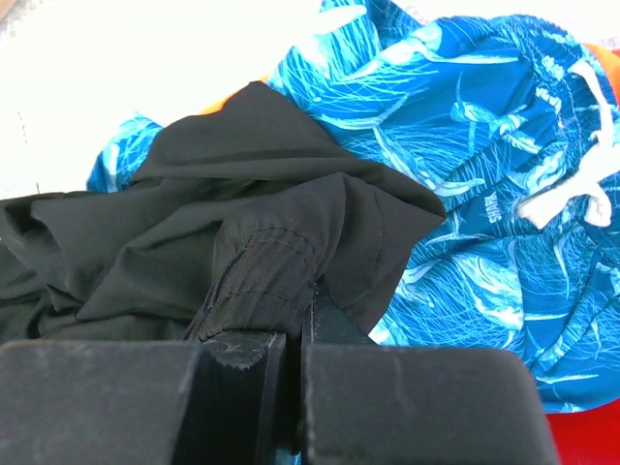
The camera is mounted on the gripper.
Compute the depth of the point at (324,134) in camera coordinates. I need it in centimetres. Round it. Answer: approximately 21 cm
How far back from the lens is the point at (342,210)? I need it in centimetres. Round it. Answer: approximately 14 cm
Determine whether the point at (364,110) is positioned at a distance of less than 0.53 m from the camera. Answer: yes
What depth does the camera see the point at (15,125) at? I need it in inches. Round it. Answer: approximately 13 in
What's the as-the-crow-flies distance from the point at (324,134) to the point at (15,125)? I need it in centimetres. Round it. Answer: approximately 30 cm
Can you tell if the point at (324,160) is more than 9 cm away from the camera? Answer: yes
